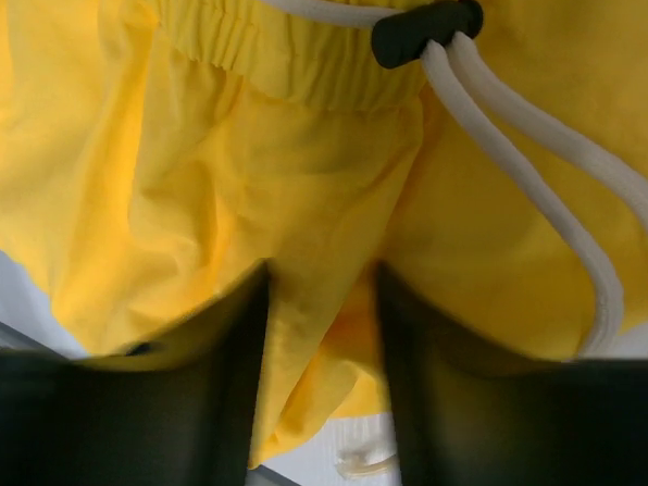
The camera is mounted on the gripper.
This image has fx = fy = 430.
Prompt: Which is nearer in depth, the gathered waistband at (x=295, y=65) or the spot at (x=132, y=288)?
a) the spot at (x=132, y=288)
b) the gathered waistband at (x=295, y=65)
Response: b

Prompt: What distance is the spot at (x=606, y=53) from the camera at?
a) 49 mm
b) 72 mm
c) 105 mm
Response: c

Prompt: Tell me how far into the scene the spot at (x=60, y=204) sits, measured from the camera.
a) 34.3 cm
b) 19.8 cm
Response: b

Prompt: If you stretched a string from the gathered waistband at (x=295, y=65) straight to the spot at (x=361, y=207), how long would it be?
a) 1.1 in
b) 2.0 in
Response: b

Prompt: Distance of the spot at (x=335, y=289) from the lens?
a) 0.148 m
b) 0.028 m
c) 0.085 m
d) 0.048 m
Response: a

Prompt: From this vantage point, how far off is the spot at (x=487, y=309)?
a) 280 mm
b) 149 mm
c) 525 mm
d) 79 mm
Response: b

